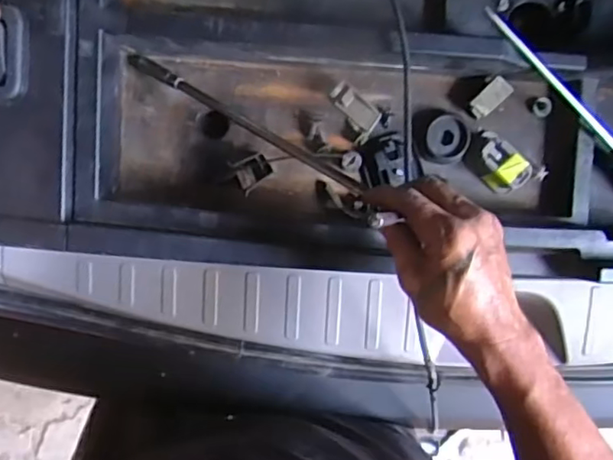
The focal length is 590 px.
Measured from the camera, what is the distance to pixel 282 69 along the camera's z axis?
581mm

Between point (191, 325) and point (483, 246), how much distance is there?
29.9 centimetres

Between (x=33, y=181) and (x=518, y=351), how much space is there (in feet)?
1.318

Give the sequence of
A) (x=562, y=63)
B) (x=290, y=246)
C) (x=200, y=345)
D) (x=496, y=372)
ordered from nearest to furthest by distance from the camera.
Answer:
1. (x=496, y=372)
2. (x=290, y=246)
3. (x=562, y=63)
4. (x=200, y=345)

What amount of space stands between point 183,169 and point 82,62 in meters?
0.129

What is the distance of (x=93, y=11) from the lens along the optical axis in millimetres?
495

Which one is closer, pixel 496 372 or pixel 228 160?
pixel 496 372

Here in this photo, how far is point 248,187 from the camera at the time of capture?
55.7cm

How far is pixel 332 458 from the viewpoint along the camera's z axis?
0.396m

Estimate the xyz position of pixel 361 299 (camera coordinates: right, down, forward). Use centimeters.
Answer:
(5.4, 6.8, 58.0)

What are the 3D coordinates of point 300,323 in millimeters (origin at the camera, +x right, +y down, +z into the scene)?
(-6, 92, 579)

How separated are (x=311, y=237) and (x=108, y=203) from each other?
179 millimetres

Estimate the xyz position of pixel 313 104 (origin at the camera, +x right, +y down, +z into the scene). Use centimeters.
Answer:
(0.7, -12.4, 57.8)

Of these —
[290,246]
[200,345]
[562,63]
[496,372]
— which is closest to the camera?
[496,372]

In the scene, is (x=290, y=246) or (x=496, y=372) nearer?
(x=496, y=372)

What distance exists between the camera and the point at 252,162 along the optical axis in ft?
1.841

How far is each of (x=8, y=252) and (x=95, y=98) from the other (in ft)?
0.546

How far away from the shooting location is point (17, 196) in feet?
1.595

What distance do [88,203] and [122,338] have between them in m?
0.167

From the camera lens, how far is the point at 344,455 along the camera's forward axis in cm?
40.4

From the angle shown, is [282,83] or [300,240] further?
[282,83]

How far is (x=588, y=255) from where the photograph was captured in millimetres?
544

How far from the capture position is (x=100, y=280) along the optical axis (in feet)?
1.842
